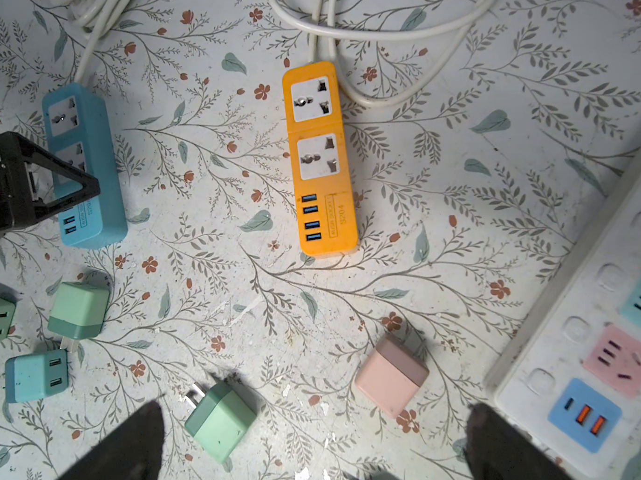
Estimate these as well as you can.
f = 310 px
Q: which one closer to camera, the green plug at x=218, y=425 or the spot at x=92, y=222?
A: green plug at x=218, y=425
Q: Which sits further from the lens, the spot at x=451, y=445 or the spot at x=635, y=404?
A: spot at x=451, y=445
Q: Depth of the pink plug at x=391, y=377 from the viewer? Measure in meters. Number only.
A: 0.240
Q: Range to the orange power strip at x=321, y=163? Measure in meters. Number only.
A: 0.266
Q: is the spot at x=522, y=54 behind the spot at x=489, y=447 depth-wise
(yes/no)
A: yes
